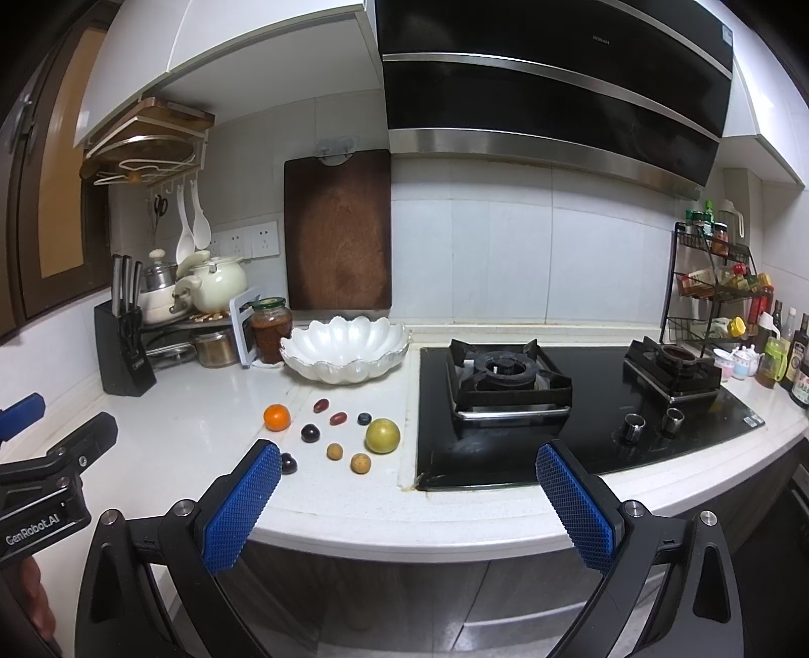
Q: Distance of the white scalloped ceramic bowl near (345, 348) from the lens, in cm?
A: ~74.9 centimeters.
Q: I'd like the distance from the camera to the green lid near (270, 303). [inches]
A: ~25.8 inches.
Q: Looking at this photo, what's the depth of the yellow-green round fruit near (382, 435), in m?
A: ~0.404 meters.
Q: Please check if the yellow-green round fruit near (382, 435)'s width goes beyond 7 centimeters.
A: No.
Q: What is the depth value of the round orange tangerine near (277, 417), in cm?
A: ~45.1 centimeters.
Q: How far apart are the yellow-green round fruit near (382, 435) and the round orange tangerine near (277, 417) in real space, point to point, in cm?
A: ~17.7 centimeters.
